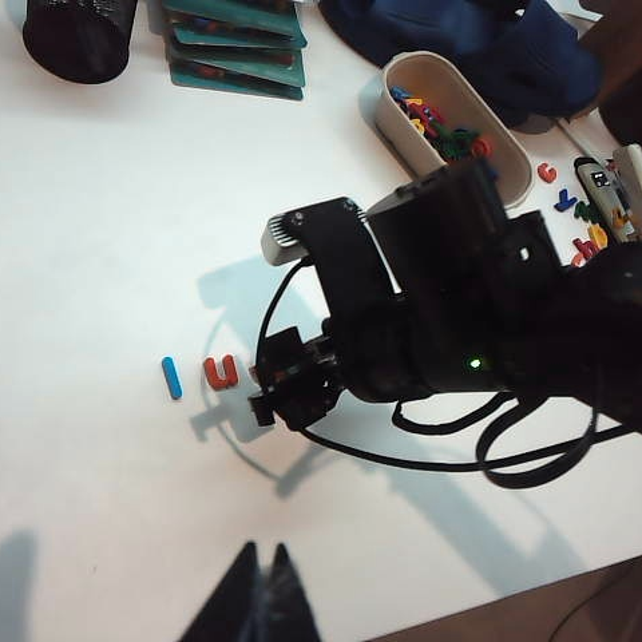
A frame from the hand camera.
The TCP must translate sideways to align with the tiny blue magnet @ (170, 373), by 10.3 cm left.
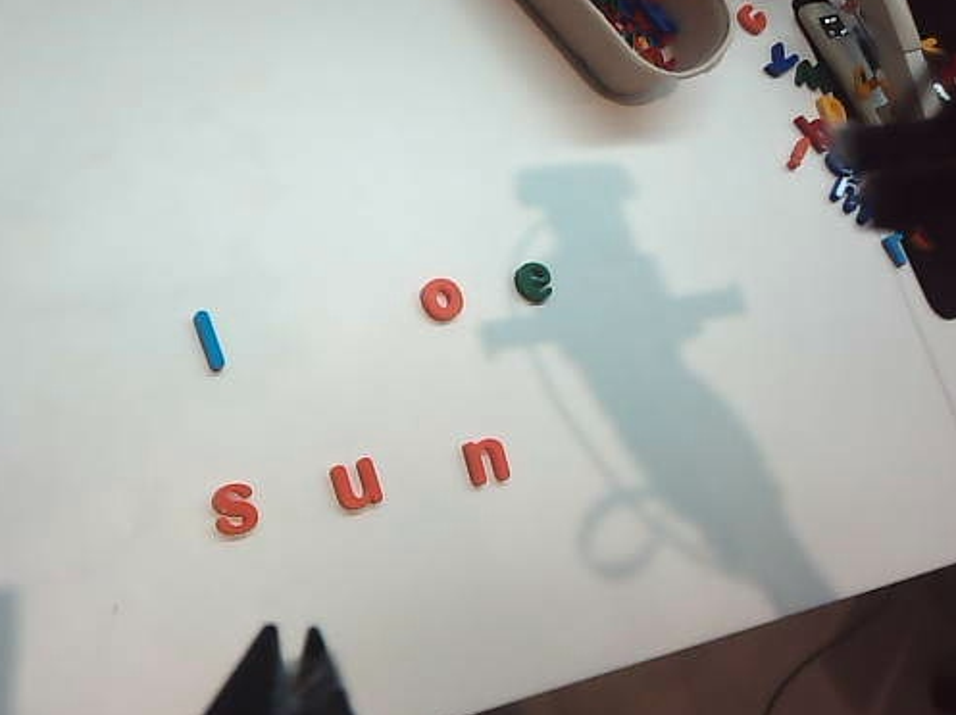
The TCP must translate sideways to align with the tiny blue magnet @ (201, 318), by 8.1 cm left.
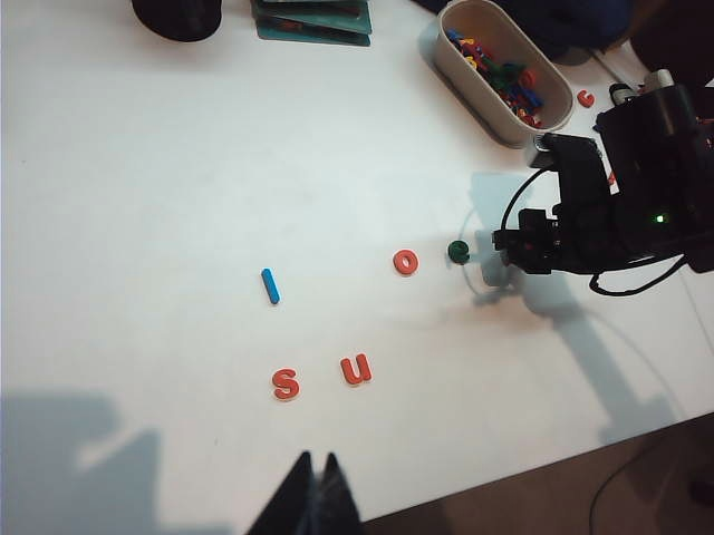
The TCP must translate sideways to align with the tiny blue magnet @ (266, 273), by 8.1 cm left.
